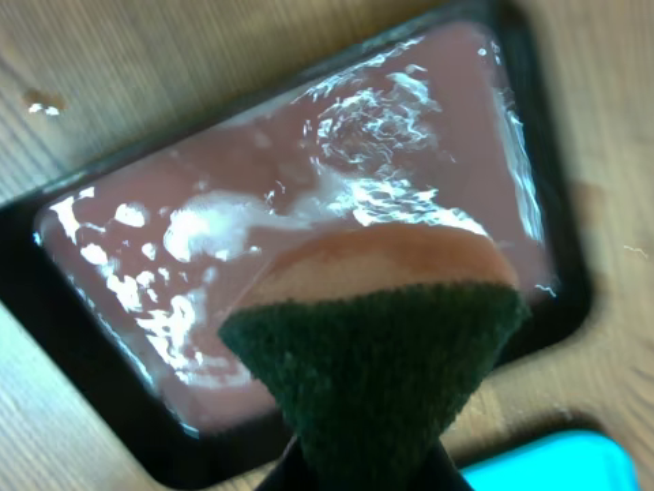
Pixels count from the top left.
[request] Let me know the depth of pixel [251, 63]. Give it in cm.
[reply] It's about 21.6 cm away.
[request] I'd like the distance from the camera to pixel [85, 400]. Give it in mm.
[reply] I'd estimate 235 mm.
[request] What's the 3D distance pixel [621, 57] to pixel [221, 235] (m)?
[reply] They're about 0.231 m apart.
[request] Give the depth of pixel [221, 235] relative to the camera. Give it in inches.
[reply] Maybe 9.6 in.
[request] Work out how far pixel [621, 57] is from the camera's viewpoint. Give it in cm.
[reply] I'd estimate 21.7 cm.
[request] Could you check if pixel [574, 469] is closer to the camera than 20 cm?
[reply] No
